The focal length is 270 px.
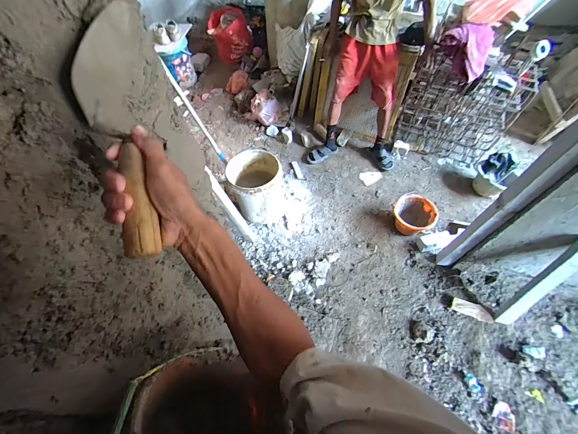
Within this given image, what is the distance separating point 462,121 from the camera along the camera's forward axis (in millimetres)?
2011

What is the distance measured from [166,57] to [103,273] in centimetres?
242.6

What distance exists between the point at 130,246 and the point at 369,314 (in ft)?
4.750

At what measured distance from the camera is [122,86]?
0.358 metres

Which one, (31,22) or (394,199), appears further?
(394,199)

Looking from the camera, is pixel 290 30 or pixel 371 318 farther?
pixel 290 30

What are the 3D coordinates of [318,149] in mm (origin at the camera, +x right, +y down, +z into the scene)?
(225, -516, 2070)

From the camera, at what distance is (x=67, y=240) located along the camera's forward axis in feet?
1.148

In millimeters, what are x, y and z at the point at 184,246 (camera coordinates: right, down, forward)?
(-118, 34, 310)

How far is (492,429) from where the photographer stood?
1211 mm

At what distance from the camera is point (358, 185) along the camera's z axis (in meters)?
1.933

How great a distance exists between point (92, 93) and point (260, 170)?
1.409 meters

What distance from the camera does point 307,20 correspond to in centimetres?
196.1

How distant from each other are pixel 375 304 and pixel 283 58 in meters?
1.954

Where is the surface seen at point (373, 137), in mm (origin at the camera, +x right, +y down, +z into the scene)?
(660, -610, 2080)

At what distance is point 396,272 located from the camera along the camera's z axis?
1585 mm

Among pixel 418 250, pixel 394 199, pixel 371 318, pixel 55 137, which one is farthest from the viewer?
pixel 394 199

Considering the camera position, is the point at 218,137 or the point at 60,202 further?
the point at 218,137

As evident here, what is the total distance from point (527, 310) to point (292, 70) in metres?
2.243

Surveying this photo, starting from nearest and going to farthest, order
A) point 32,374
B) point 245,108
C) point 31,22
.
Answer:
point 31,22 → point 32,374 → point 245,108

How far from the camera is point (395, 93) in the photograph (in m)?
1.952

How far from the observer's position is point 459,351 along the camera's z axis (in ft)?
4.370

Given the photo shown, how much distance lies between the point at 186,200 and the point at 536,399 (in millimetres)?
1818
